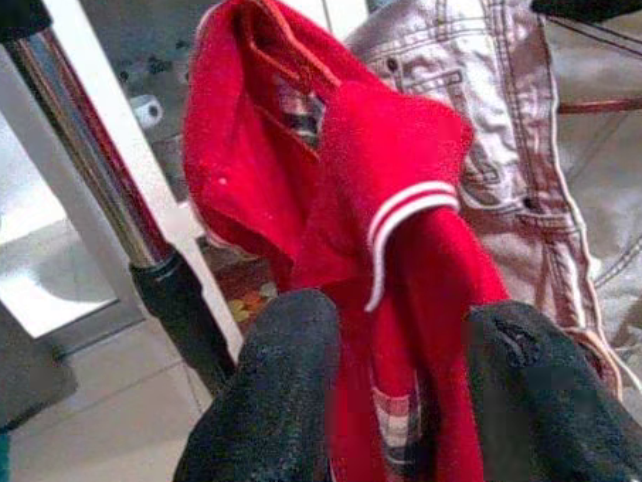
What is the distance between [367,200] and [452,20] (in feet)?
0.65

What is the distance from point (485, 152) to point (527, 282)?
8.2 centimetres

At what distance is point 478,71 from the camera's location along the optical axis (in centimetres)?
33.5

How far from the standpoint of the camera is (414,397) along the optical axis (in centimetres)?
20.5

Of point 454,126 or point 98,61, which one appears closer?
point 454,126

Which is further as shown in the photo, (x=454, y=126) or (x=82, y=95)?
(x=82, y=95)

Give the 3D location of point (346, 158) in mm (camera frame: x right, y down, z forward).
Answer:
(9, -29, 207)

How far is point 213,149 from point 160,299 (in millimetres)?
89

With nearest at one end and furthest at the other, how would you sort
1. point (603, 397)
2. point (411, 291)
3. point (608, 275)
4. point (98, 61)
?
point (603, 397) → point (411, 291) → point (608, 275) → point (98, 61)

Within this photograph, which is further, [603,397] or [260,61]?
[260,61]

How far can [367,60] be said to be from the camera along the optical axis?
372 mm

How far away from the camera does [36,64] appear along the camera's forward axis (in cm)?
25.8

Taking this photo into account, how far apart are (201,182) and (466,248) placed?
0.19 m

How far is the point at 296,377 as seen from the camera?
2.80 inches

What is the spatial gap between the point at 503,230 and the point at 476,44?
0.357 feet

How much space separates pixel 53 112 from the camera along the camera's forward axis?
0.27 m

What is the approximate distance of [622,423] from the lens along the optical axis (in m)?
0.06

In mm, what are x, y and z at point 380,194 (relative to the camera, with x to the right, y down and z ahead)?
(19, -14, 184)

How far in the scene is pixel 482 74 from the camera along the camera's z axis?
334 millimetres

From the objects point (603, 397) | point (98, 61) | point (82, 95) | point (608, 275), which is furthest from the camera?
point (98, 61)

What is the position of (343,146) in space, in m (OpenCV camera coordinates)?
(0.009, -0.033, 0.211)

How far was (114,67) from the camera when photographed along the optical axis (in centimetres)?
77.7

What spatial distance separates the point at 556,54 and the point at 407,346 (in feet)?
0.73
